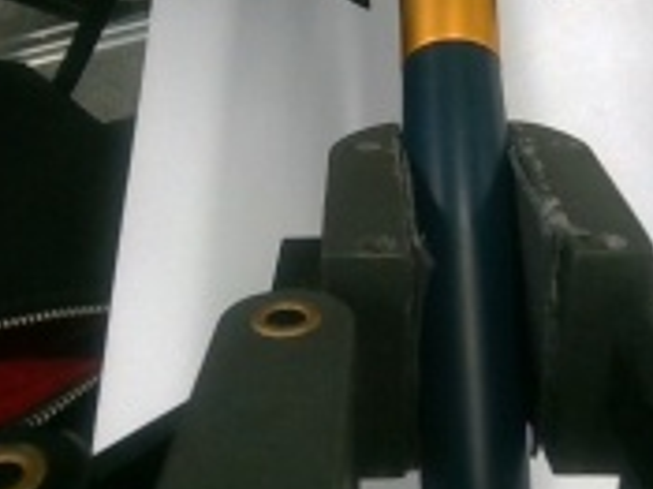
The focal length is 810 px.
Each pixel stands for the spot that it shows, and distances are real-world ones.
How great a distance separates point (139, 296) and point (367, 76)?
0.09m

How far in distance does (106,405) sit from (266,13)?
13.7cm

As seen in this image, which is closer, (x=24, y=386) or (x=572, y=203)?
(x=572, y=203)

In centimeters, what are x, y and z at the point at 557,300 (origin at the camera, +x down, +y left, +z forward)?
(0.5, -2.2, 7.7)

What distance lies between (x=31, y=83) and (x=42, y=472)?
28.7cm

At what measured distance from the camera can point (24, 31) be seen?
4.402 feet

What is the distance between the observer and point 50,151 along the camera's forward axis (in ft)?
0.95

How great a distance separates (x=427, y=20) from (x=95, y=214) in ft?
0.61

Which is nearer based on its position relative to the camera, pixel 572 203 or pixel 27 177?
pixel 572 203

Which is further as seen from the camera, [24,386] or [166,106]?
[166,106]

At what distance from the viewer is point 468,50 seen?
10.1 centimetres

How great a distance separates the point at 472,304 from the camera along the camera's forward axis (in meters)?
0.09

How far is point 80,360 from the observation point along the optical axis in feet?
0.82

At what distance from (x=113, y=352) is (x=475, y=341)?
0.487 ft

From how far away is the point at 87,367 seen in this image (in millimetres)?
248

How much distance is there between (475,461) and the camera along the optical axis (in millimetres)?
86

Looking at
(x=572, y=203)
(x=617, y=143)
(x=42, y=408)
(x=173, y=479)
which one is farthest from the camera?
(x=42, y=408)

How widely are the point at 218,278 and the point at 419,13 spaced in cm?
12.8

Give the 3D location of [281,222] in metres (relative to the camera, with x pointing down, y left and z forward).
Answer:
(-0.006, 0.012, 0.224)

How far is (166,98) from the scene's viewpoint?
0.868 ft

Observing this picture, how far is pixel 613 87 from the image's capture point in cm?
21.4

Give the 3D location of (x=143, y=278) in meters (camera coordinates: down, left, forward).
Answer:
(0.009, 0.050, 0.228)

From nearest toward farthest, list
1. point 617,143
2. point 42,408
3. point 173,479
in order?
point 173,479 < point 617,143 < point 42,408
